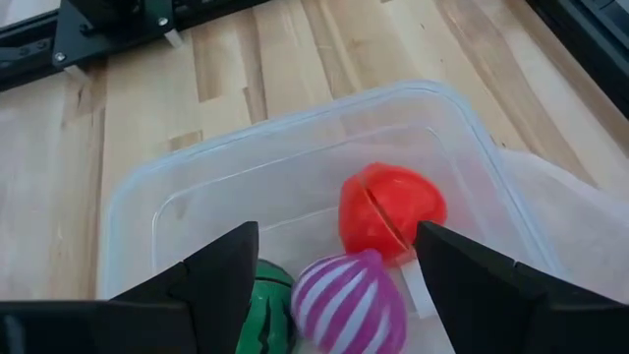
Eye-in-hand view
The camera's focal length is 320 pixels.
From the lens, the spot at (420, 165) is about 22 centimeters away.
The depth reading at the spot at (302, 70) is 28 centimeters.
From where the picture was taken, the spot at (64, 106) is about 31 centimeters away.
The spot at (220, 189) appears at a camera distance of 24 centimeters.
